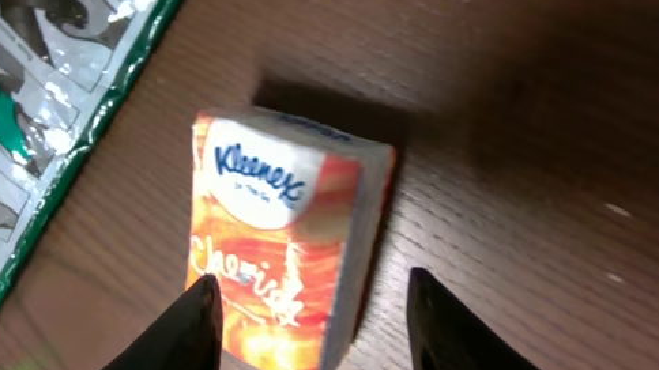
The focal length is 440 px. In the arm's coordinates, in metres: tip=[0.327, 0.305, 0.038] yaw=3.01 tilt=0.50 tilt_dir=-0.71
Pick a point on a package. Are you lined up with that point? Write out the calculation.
Package: pixel (292, 177)
Spot straight below the gripper: (336, 275)
Error right in the picture ≈ -0.009 m
Error up in the picture ≈ 0.025 m
Picture right, in the arm's axes = (cos(yaw), sin(yaw)) = (cos(3.01), sin(3.01)) = (-0.991, 0.131)
Picture up, in the arm's axes = (-sin(yaw), cos(yaw)) = (-0.131, -0.991)
Move = error right × picture right + error up × picture up = -0.009 × (-0.991, 0.131) + 0.025 × (-0.131, -0.991) = (0.006, -0.026) m
New position = tip + move = (0.327, 0.305) + (0.006, -0.026) = (0.333, 0.279) m
Length of the move = √(0.006² + (-0.026)²) = 0.027 m
Lined up (within 0.02 m)? 0.027 ≥ 0.02, so no
